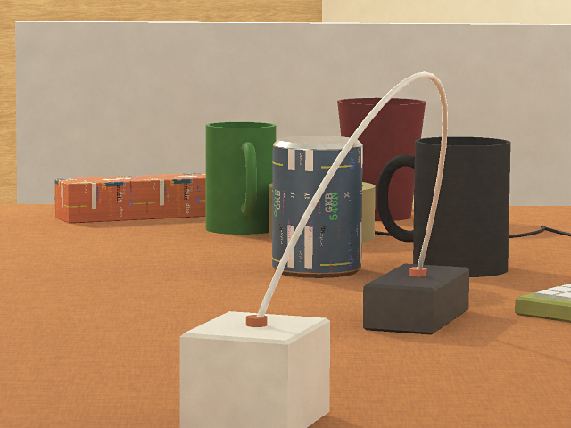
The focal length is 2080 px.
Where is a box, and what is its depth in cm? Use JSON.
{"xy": [130, 197], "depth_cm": 202.4}
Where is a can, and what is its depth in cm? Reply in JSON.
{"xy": [332, 215], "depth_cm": 168.7}
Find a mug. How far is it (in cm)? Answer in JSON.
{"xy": [460, 203], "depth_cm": 169.6}
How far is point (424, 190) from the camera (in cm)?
171.2
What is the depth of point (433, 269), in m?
1.533
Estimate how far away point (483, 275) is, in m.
1.707
